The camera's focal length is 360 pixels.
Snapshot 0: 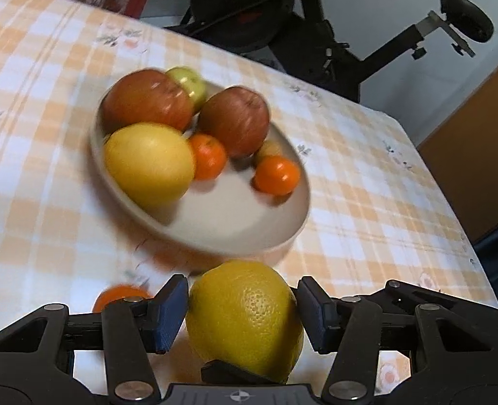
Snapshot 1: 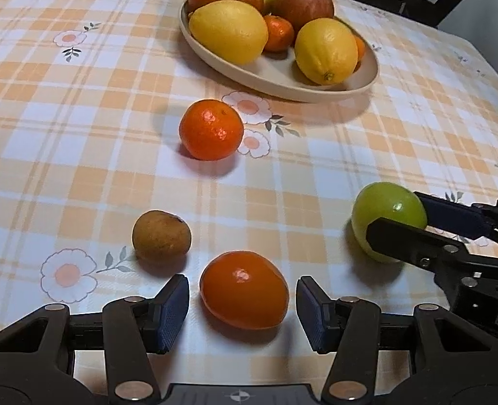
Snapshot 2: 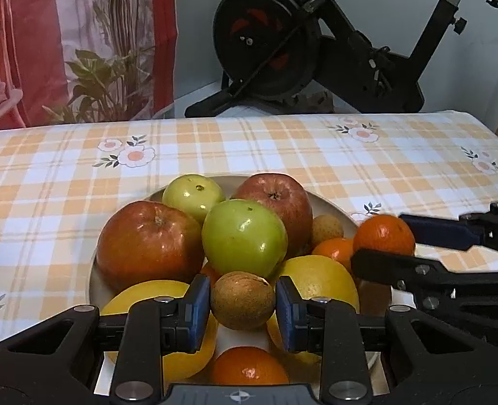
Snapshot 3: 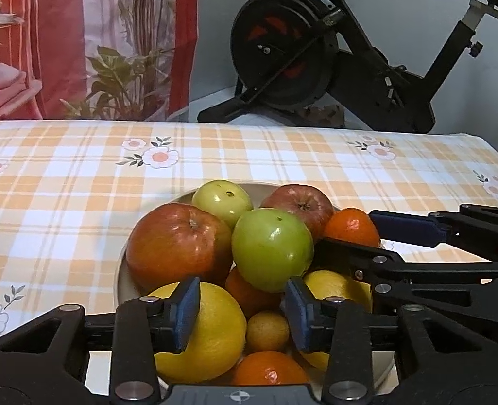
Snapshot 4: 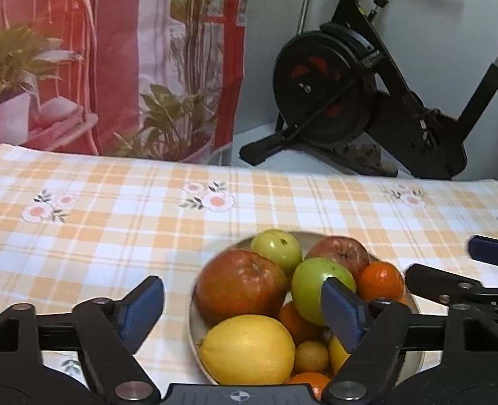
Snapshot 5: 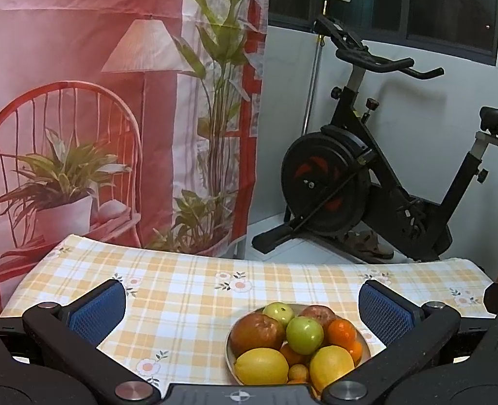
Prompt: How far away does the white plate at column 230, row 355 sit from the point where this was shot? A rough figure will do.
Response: Roughly 44 centimetres.

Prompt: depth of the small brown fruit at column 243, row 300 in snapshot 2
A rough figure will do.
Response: Roughly 14 centimetres.

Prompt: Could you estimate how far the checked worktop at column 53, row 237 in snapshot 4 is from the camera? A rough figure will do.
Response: Roughly 34 centimetres.

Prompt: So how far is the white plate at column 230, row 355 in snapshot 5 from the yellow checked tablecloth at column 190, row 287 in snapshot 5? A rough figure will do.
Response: Roughly 18 centimetres.

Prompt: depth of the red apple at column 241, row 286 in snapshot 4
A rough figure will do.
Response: Roughly 25 centimetres.

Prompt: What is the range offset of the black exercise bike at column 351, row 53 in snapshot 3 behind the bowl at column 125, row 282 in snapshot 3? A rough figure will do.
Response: Roughly 95 centimetres.

